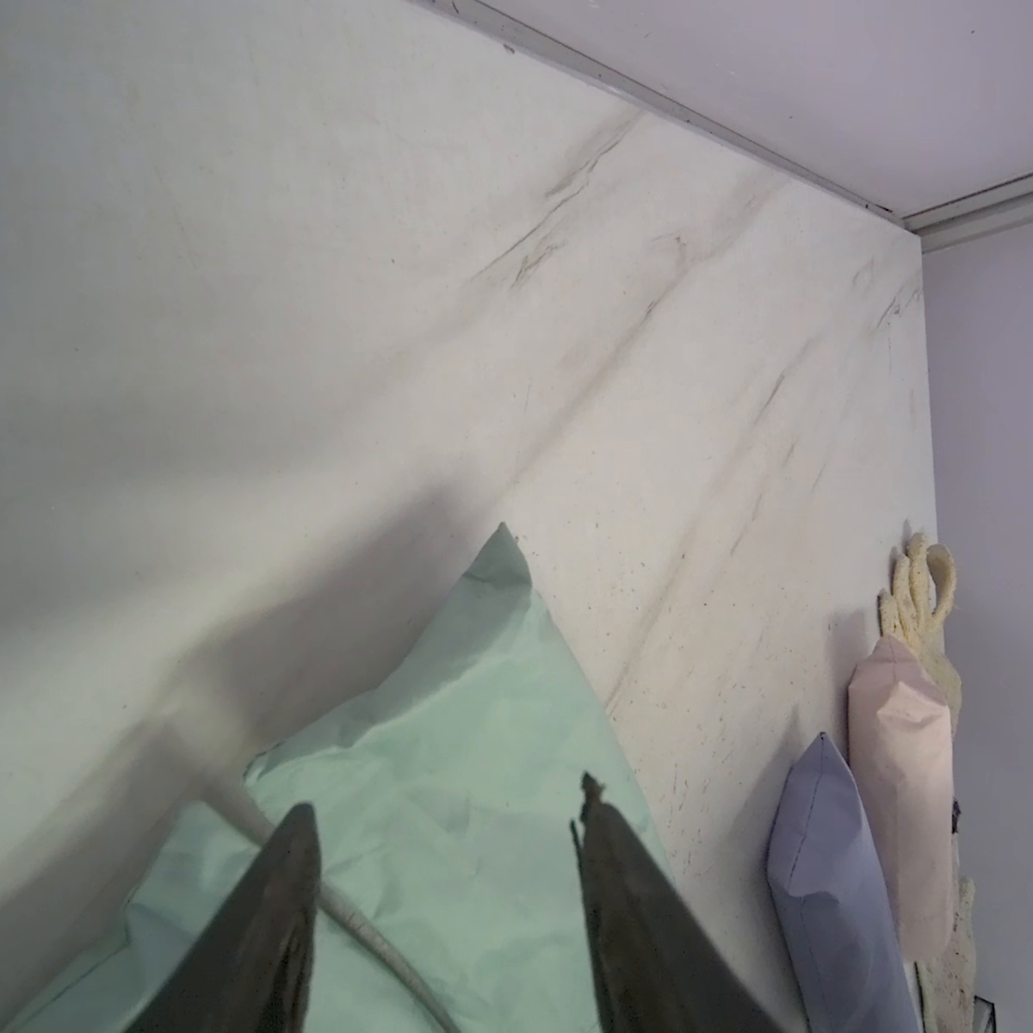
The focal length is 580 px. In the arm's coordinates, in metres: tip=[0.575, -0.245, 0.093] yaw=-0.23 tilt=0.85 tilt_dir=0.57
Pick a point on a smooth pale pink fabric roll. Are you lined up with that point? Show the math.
Smooth pale pink fabric roll: at (898, 708)
Where the gripper would land, going straight down: (301, 744)
Error right in the image ≈ 0.348 m
Error up in the image ≈ -0.036 m (measured parallel to the ground, though from here the point appears above the landing spot)
Image right, in the arm's axes = (cos(yaw), sin(yaw)) = (cos(-0.23), sin(-0.23)) = (0.974, -0.228)
Image up, in the arm's axes = (-sin(yaw), cos(yaw)) = (0.228, 0.974)
Move = error right × image right + error up × image up = 0.348 × (0.974, -0.228) + (-0.036) × (0.228, 0.974) = (0.331, -0.114) m
New position = tip + move = (0.575, -0.245) + (0.331, -0.114) = (0.906, -0.359) m
Length of the move = √(0.331² + (-0.114)²) = 0.350 m
Lined up (within 0.02 m)? 0.350 ≥ 0.02, so no
